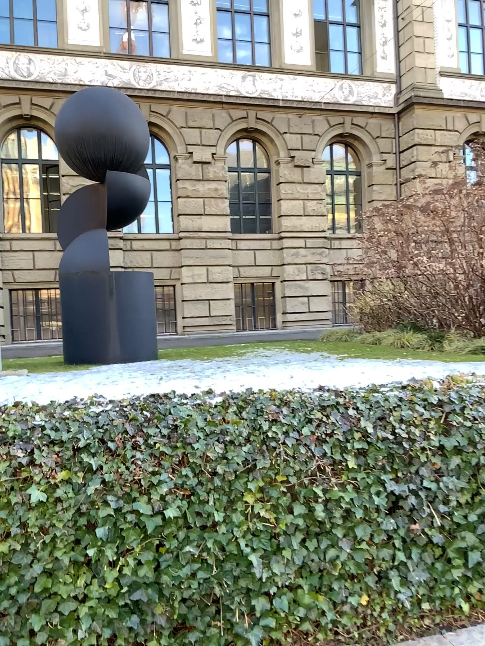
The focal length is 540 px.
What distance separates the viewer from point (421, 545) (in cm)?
268

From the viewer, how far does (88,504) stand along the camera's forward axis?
89.0 inches

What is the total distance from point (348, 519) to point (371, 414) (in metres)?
0.57

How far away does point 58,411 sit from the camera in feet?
8.53

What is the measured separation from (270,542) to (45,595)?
3.24 feet

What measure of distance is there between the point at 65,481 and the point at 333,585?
1334 millimetres

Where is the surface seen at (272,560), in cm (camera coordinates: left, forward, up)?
(-15, 248, -113)

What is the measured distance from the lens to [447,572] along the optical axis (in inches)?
106

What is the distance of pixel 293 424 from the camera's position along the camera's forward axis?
269 centimetres

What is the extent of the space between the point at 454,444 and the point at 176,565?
1.55 m

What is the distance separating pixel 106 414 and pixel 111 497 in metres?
0.48

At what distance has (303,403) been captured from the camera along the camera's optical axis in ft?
9.47

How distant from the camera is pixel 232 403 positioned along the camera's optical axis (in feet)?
9.15

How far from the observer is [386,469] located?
107 inches

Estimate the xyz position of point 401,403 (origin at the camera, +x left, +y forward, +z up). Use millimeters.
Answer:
(-901, 3014, -494)

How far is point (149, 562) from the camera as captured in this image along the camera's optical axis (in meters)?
2.31

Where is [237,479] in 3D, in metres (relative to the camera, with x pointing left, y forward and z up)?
(0.02, 2.48, -0.76)

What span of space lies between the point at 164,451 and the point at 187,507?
264mm
